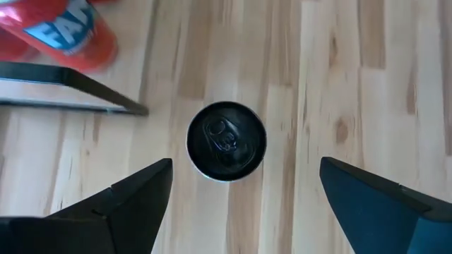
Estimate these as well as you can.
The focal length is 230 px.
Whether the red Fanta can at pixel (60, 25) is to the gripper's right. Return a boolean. false
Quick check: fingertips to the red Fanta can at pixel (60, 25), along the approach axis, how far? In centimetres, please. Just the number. 9.9
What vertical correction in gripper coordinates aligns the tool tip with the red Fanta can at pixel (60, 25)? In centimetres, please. up: 7.1
